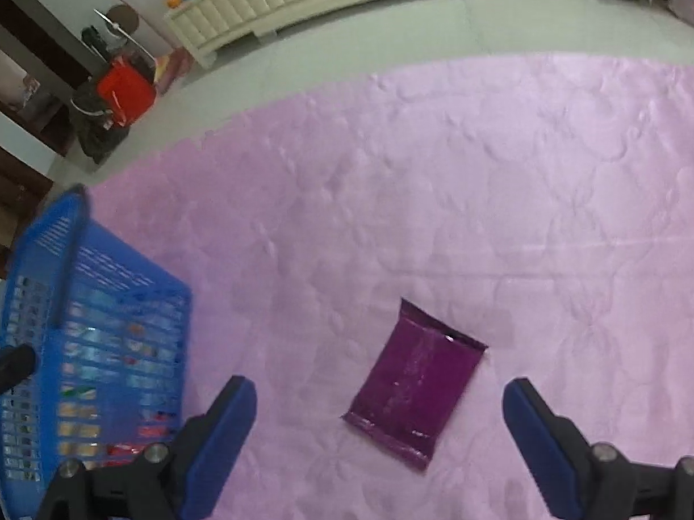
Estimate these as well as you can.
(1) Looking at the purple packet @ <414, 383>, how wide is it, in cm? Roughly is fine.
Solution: 5 centimetres
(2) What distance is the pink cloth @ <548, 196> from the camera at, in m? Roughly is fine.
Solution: 0.19 metres
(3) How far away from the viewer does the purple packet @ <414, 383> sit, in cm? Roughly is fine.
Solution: 18 centimetres
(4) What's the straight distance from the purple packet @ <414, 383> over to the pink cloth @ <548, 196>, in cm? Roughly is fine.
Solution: 14 centimetres
